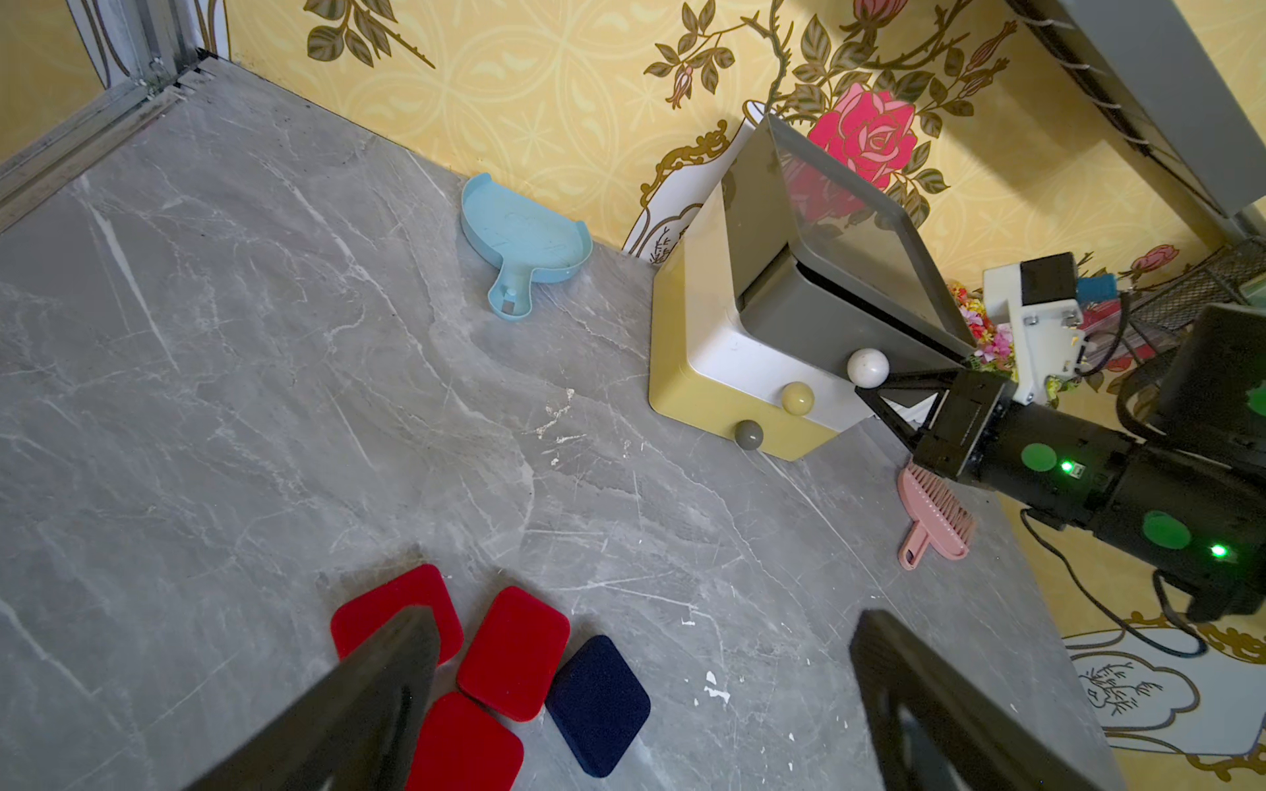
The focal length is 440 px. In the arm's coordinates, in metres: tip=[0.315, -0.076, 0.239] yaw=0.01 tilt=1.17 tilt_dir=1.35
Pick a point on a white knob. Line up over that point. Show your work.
White knob: pixel (869, 368)
Spot straight below the gripper: (455, 697)
Gap right in the image ≈ 0.240 m
Gap up in the image ≈ 0.200 m
Image right, in the arm's axes = (cos(yaw), sin(yaw)) = (cos(0.01), sin(0.01)) = (1.000, 0.010)
Image up, in the arm's axes = (-sin(yaw), cos(yaw)) = (-0.010, 1.000)
Move = gap right × image right + gap up × image up = 0.240 × (1.000, 0.010) + 0.200 × (-0.010, 1.000) = (0.238, 0.202) m
Goal = tip + move = (0.315, -0.076) + (0.238, 0.202) = (0.553, 0.126) m
Distance to move = √(0.238² + 0.202²) = 0.312 m
Lined up already (within 0.02 m)? 0.312 ≥ 0.02, so no
